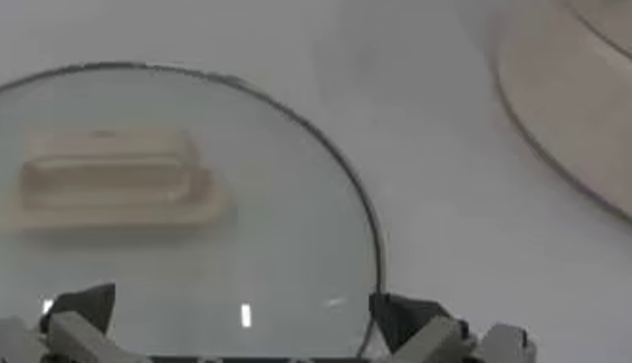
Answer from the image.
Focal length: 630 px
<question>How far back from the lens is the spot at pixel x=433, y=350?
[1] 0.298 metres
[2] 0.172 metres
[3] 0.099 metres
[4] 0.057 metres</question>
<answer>2</answer>
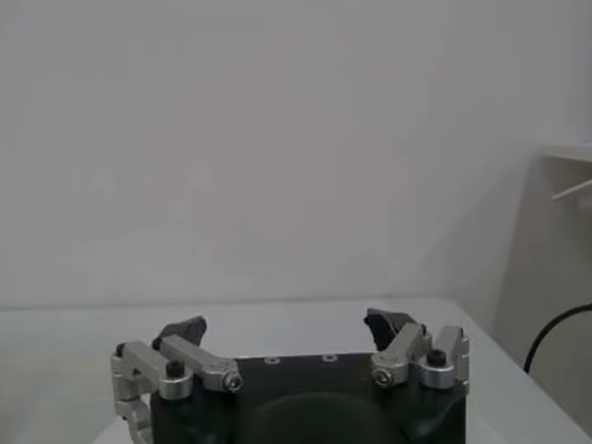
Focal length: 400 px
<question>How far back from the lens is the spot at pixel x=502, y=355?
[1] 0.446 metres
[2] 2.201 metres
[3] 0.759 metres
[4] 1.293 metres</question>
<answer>1</answer>
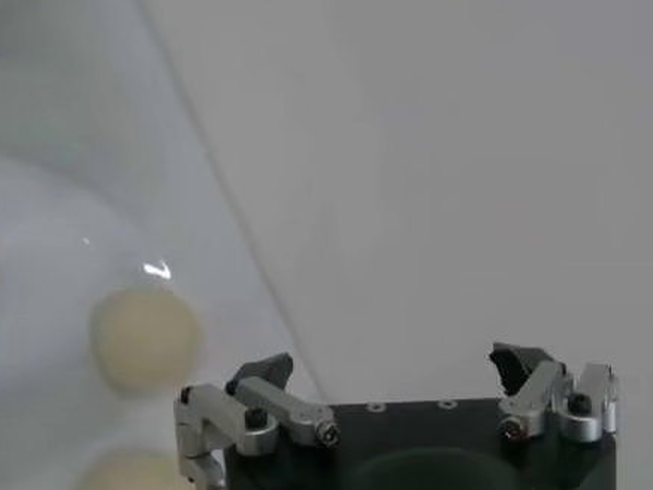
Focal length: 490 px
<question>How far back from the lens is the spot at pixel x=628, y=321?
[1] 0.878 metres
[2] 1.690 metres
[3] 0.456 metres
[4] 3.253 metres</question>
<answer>3</answer>
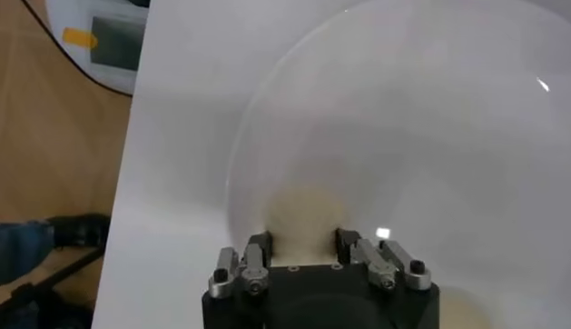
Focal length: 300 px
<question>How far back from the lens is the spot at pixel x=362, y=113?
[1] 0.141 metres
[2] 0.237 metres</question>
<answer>2</answer>
